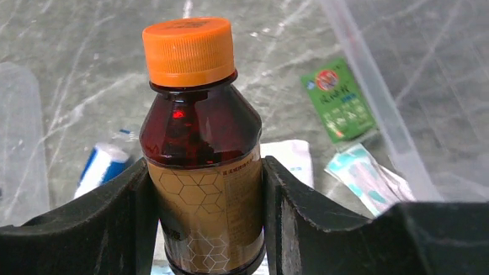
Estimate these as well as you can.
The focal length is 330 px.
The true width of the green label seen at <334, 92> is 3.3 cm.
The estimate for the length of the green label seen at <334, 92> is 5.5 cm.
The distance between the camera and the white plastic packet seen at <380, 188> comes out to 22.7 cm.
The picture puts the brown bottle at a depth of 10.2 cm.
